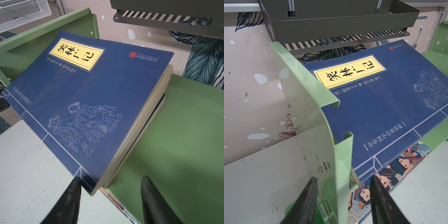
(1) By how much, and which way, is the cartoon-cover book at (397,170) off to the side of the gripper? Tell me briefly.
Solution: 11 centimeters to the right, roughly.
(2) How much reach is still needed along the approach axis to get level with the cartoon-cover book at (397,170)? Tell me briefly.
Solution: Estimated 11 centimeters.
